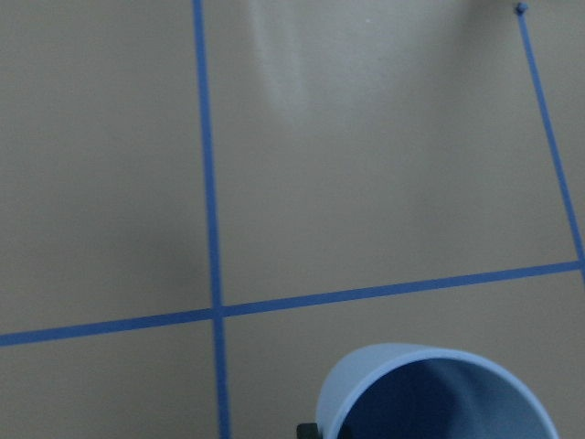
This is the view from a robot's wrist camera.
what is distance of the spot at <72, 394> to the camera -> 36.0 cm
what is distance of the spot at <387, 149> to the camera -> 45.9 cm
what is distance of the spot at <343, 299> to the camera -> 41.7 cm
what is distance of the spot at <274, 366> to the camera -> 39.3 cm
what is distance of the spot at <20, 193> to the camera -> 38.5 cm
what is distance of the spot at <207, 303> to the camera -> 39.4 cm
